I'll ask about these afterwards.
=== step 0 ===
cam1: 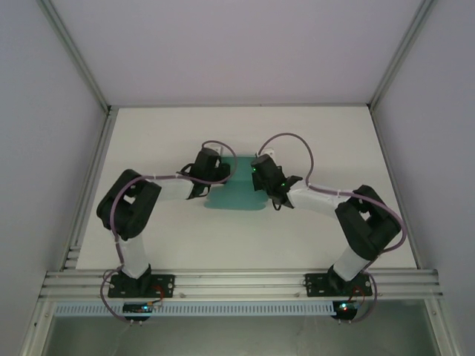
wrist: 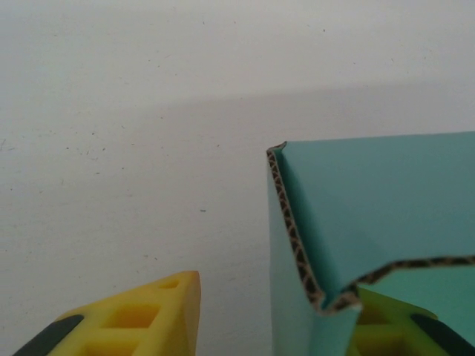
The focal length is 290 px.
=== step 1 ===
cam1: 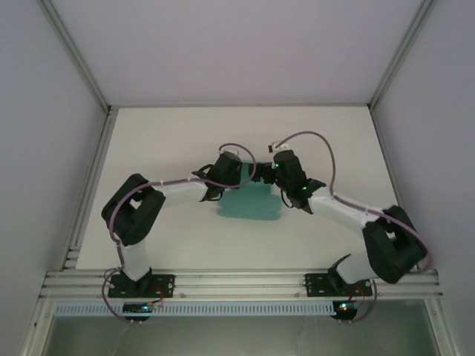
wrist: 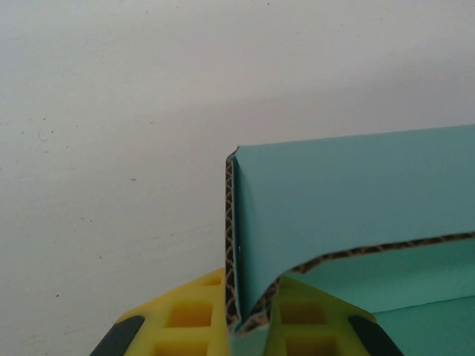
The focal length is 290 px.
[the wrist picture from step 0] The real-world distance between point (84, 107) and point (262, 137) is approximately 89 millimeters.
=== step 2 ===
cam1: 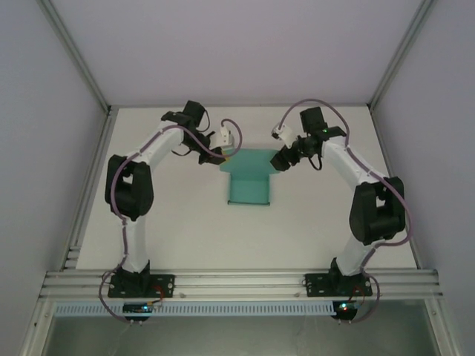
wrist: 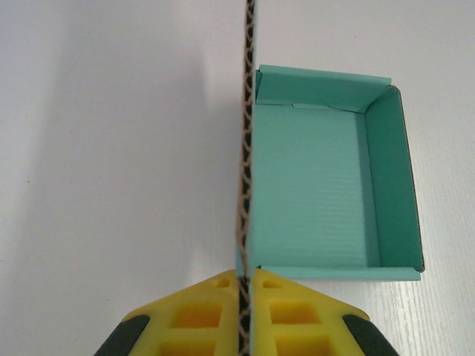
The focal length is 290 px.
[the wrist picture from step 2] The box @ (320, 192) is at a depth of 225 millimeters.
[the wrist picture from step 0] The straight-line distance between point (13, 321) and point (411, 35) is 285 millimeters.
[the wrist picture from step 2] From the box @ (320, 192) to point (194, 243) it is 103 millimeters.
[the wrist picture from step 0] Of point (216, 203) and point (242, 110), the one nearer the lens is point (216, 203).
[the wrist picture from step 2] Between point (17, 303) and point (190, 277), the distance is 121 millimeters.
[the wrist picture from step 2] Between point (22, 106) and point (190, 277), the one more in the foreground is point (190, 277).
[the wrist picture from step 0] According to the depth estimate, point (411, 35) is 214 millimeters from the camera.
